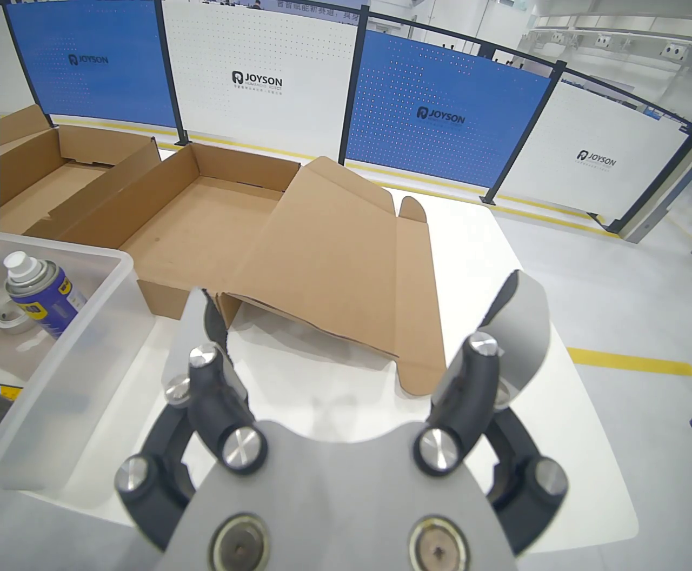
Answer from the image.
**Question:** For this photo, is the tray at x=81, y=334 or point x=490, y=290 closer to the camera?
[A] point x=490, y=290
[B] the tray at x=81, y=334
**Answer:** [B]

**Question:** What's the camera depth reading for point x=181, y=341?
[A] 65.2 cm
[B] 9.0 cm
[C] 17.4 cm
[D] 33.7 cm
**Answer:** [B]

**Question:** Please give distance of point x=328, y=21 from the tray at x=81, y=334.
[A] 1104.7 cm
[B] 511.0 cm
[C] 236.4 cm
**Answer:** [C]

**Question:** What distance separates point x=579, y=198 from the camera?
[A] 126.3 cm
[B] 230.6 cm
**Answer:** [B]

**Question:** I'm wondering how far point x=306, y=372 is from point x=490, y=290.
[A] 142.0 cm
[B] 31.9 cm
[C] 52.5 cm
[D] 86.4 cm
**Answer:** [B]

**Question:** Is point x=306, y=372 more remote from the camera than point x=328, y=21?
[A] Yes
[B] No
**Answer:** [B]

